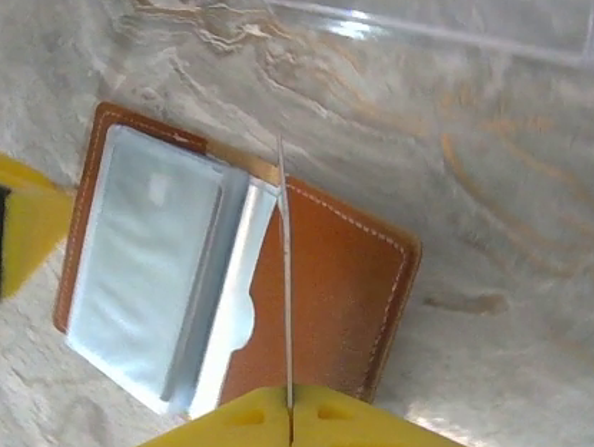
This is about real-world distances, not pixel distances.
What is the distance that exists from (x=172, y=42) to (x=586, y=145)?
149 millimetres

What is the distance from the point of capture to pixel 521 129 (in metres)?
0.156

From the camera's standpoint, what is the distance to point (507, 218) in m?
0.160

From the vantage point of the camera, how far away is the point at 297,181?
186 millimetres

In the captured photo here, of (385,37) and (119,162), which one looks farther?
(119,162)

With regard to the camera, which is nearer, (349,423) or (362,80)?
(349,423)

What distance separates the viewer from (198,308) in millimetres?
197

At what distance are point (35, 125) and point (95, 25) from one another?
0.058 meters

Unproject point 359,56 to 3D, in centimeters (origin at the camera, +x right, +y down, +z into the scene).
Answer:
(2.0, -5.3, 17.7)

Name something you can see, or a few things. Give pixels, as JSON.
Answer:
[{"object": "thin credit card", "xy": [286, 274]}]

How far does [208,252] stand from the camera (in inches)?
7.59

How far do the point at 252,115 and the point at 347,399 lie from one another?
0.132 meters

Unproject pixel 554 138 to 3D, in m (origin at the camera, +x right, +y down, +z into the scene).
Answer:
(0.070, -0.023, 0.152)

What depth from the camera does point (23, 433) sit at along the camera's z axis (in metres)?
0.276

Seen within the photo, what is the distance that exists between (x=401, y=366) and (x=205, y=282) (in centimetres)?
7.1

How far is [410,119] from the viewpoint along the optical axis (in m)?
0.171

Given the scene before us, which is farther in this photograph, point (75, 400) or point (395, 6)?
point (75, 400)

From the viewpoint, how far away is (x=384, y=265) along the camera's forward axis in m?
0.168
